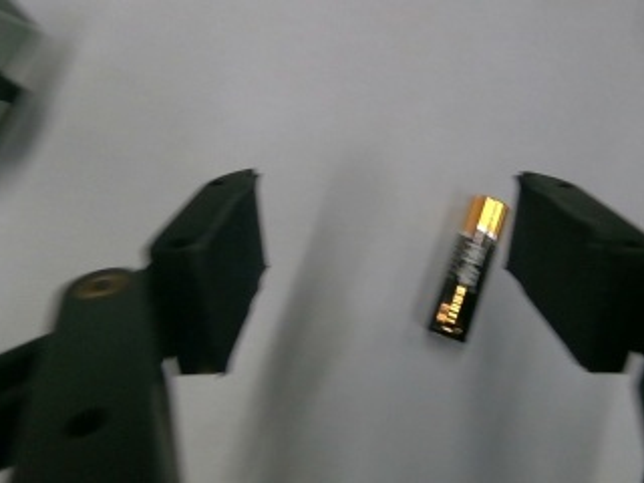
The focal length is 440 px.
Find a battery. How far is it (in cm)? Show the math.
Location: (488, 210)
Edges: (446, 334), (491, 199)
Span in the image = √((491 − 446)² + (334 − 199)²) = 142 px
Real span ≈ 4.8 cm
Distance from the camera = focal length × real span ÷ span in the image = 440 × 4.8 ÷ 142 = 14.9 cm
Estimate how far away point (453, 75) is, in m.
0.165
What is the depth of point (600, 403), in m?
0.148
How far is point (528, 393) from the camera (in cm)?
14.6
